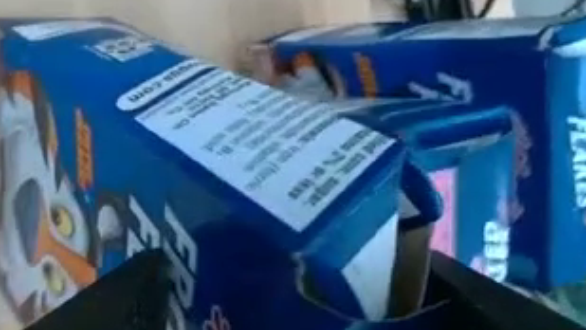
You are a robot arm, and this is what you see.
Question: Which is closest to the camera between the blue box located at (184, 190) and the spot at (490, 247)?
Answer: The blue box located at (184, 190)

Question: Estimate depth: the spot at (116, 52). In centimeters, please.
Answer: 13.8 cm

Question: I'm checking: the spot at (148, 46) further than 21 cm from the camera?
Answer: No

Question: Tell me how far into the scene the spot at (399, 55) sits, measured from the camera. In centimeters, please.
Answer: 18.4 cm

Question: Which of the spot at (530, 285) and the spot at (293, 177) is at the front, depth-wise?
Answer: The spot at (293, 177)

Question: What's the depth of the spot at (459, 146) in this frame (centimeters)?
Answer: 13.5 cm

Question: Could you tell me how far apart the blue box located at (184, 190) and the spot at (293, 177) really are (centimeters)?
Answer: 1.7 cm

